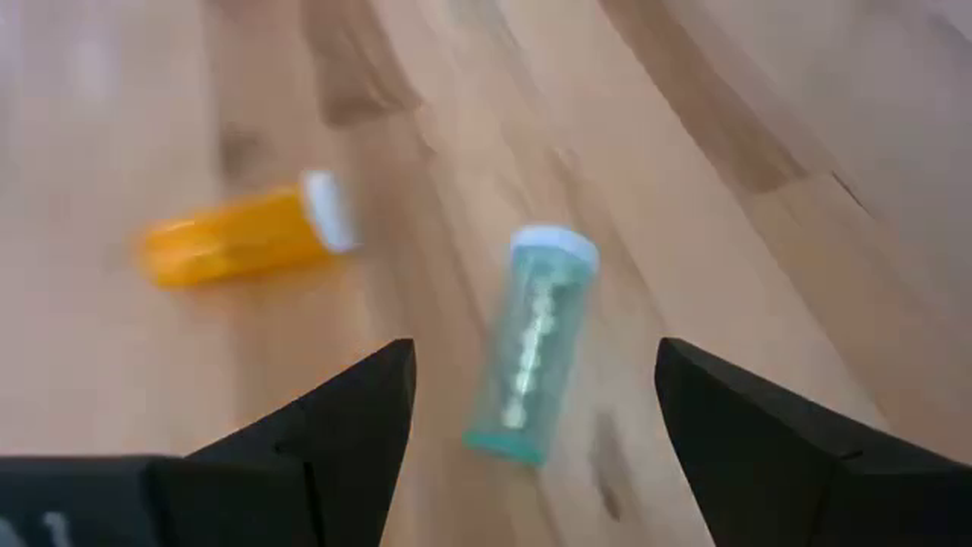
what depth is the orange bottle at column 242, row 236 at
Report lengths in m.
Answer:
0.154
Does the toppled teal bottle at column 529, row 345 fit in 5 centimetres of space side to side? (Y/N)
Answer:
Y
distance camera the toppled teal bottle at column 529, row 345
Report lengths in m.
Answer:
0.152
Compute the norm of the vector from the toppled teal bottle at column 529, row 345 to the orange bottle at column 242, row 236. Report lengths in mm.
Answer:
96
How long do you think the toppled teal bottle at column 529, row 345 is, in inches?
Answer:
3.0
